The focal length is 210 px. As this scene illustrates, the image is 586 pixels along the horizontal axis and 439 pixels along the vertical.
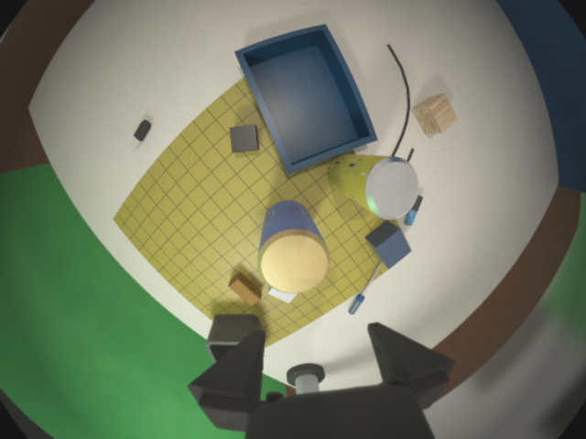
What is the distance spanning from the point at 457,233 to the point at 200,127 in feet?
1.573

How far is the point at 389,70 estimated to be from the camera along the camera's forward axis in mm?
242

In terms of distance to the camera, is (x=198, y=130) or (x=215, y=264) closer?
(x=198, y=130)

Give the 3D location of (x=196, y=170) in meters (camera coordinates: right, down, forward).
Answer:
(-0.132, -0.067, 0.267)

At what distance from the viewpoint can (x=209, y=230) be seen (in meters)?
0.294

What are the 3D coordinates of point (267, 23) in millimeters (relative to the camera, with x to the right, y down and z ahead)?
(-35, -276, 210)

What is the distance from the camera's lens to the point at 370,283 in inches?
13.09

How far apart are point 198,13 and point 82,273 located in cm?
63.4

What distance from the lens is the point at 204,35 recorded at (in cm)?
20.7

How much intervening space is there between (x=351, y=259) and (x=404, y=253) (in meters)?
0.084

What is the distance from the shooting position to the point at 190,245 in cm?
29.9

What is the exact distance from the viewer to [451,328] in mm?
431

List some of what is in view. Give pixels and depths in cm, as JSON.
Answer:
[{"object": "cube", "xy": [244, 138], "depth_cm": 23.2}, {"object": "can", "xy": [291, 249], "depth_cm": 17.8}, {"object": "tray", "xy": [306, 96], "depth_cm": 24.7}, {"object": "block", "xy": [245, 288], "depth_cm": 30.0}, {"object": "battery", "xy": [413, 211], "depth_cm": 29.7}, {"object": "screwdriver", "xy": [361, 295], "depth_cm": 33.8}]

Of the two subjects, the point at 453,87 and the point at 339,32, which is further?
the point at 453,87

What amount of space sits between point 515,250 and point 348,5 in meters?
0.725

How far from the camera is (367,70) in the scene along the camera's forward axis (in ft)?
0.792

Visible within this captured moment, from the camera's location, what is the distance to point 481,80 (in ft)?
0.793
